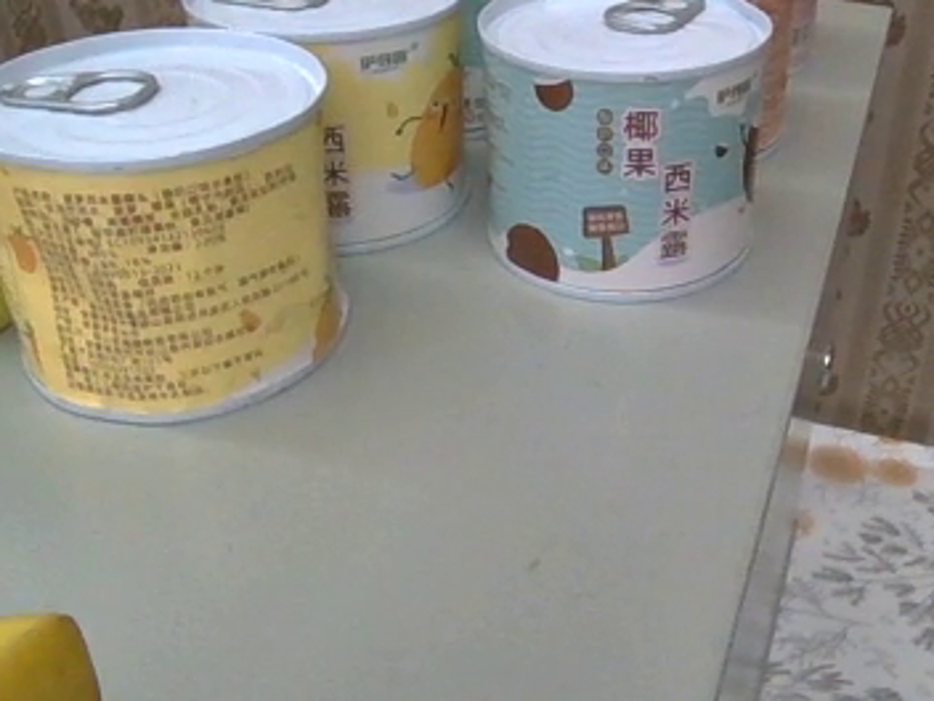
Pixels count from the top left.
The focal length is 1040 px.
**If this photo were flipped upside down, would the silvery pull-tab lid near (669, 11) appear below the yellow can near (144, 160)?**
Yes.

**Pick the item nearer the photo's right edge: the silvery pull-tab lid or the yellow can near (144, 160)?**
The silvery pull-tab lid.

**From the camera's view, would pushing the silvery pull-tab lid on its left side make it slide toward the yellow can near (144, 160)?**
No.

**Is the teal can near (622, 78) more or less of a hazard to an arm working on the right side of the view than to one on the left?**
More.

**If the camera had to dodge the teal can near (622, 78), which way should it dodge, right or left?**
Left.

